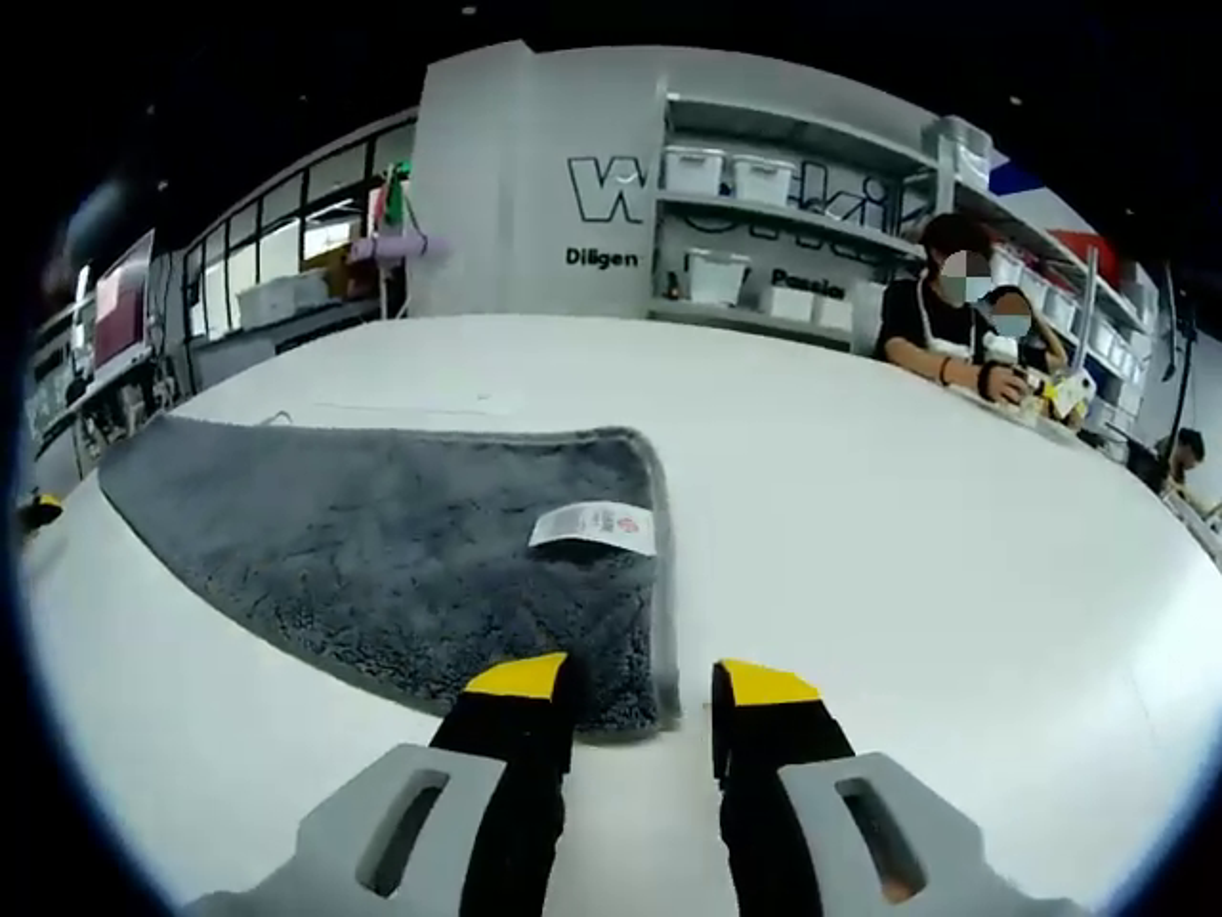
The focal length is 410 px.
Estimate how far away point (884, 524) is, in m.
0.214
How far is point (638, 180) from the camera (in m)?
1.991
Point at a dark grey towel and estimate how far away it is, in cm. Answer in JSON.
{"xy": [367, 549], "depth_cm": 15.0}
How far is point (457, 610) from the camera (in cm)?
12.8
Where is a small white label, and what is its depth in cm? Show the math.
Pixel: (613, 524)
Endpoints: (537, 520), (653, 530)
Size in pixels = √((653 - 537)² + (530 - 520)²) = 116 px
Real size ≈ 5.0 cm
Distance = focal length × real size / size in pixels = 410 × 5.0 / 116 = 17.7 cm
